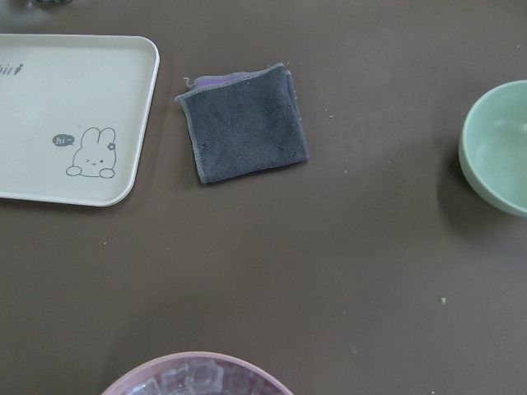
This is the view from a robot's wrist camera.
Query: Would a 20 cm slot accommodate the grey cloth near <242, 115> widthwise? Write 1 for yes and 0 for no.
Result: 1
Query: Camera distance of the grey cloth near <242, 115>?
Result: 43.2 cm
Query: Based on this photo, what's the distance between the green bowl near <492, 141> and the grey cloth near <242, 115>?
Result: 26.3 cm
